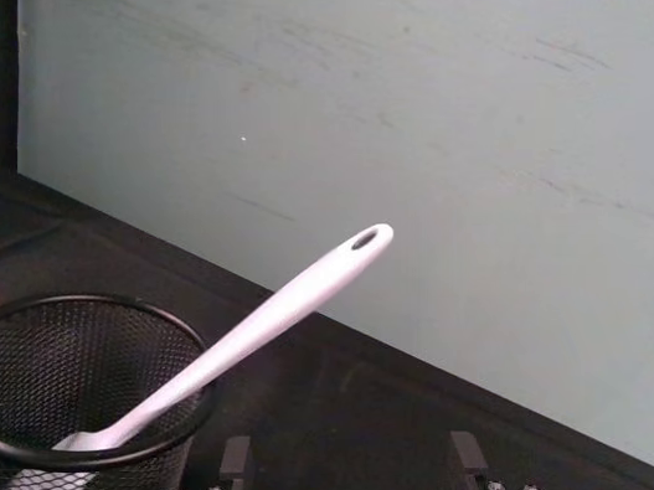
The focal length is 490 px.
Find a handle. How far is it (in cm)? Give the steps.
Position in the image: (338, 268)
Endpoints: (112, 441), (390, 228)
Apparent size = √((390 - 112)² + (441 - 228)²) = 350 px
Actual size ≈ 13.0 cm
Depth = focal length × actual size / apparent size = 490 × 13.0 / 350 = 18.2 cm
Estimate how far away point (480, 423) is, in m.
0.37
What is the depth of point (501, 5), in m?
0.58
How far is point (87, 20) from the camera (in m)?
0.75
